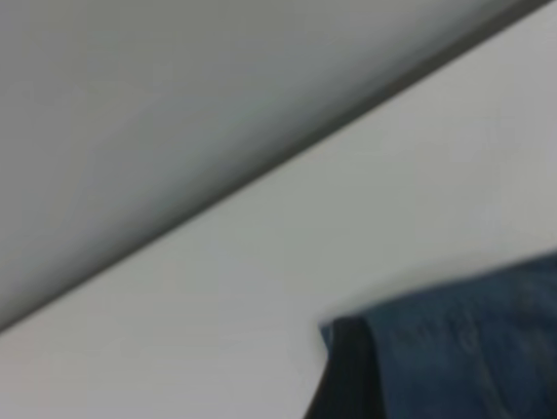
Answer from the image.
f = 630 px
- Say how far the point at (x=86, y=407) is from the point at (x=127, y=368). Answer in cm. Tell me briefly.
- Straight-line distance, the point at (x=86, y=407) to the point at (x=127, y=368): 4.5cm.
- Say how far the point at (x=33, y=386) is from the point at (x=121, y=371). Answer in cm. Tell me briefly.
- Straight-line distance, the point at (x=33, y=386) to the point at (x=121, y=371): 8.4cm.
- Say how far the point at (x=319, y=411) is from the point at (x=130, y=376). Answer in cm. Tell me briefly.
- Straight-line distance, the point at (x=319, y=411) to the point at (x=130, y=376): 46.5cm.
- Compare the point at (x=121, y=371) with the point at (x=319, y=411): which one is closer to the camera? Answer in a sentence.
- Between the point at (x=121, y=371) and the point at (x=319, y=411), the one closer to the camera is the point at (x=319, y=411).
